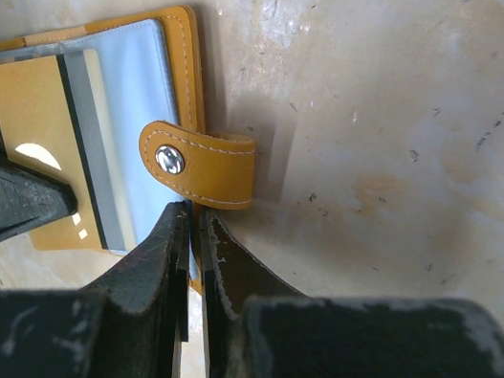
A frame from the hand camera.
- Is the gap between the fingertips and the metal stud near (167, 155) smaller than 4 cm?
- yes
